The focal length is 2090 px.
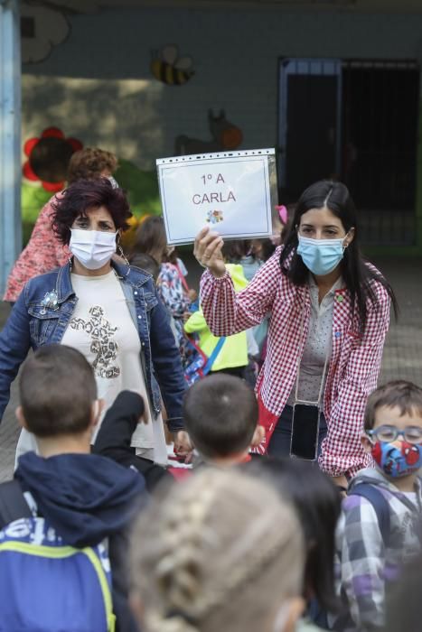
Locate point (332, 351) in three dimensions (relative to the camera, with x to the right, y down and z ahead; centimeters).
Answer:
(46, 13, 783)

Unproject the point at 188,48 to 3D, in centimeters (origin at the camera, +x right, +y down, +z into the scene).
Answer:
(-37, -438, 3422)

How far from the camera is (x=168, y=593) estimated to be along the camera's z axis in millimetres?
2803

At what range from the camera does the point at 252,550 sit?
110 inches

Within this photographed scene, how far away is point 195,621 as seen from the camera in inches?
110

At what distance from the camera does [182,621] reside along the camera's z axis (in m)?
2.81

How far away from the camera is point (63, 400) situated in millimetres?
5273

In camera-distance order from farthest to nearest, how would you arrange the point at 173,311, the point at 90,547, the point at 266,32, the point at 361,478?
the point at 266,32
the point at 173,311
the point at 361,478
the point at 90,547

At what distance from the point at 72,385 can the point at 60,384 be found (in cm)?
3

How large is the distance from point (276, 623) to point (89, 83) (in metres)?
31.9

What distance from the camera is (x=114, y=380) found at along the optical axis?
7918 mm

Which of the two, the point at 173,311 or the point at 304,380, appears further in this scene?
the point at 173,311

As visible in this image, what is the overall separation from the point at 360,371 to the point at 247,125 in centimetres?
2689

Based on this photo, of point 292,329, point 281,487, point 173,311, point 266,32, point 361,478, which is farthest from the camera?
point 266,32

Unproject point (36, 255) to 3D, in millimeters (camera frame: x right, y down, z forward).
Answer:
(-1006, -347, 12078)

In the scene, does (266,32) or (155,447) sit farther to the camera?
(266,32)

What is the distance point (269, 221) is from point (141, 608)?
16.8 ft

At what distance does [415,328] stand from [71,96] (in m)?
13.3

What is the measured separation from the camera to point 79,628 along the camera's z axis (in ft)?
16.0

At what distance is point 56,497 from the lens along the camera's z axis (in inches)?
196

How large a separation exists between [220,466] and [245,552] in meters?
2.73

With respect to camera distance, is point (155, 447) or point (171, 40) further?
point (171, 40)

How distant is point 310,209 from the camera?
7785 mm
